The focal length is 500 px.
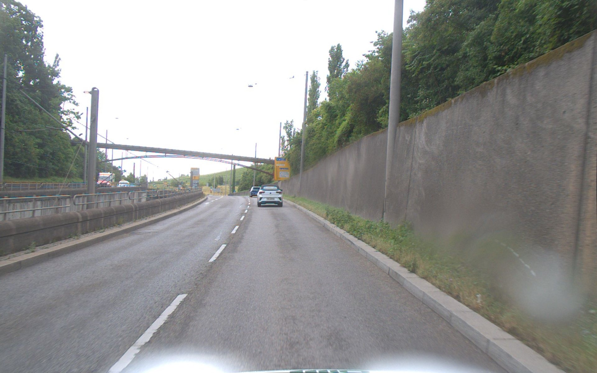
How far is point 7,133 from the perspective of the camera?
1857 inches

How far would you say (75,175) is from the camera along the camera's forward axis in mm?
79020

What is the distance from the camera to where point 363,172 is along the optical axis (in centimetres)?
2069

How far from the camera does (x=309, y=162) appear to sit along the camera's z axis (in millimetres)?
53276

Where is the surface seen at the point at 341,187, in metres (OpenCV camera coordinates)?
(1.98, 0.19, 25.89)

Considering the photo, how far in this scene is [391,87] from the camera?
19629 millimetres

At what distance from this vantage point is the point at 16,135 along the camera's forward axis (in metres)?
49.4

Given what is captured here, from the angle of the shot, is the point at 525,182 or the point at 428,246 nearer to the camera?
the point at 525,182

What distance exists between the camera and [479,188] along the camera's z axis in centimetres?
902

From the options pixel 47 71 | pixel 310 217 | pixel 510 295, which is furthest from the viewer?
pixel 47 71

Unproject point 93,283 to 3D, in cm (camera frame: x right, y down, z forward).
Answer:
(-332, 150, 792)

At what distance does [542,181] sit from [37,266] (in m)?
8.87

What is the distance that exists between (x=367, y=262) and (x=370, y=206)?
808cm

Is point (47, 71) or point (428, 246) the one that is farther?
point (47, 71)

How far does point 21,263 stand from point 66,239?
10.8ft

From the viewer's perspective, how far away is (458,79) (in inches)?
567

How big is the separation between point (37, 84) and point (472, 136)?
269 ft

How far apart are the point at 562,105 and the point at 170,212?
69.0ft

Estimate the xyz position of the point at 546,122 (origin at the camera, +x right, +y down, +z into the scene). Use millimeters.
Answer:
(3363, -802, 6958)

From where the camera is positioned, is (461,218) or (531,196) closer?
(531,196)

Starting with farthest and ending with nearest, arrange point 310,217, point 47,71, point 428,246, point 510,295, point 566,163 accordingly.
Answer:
point 47,71 > point 310,217 > point 428,246 > point 566,163 > point 510,295

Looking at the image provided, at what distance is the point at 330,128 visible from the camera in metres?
40.9

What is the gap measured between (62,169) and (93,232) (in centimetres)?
6198
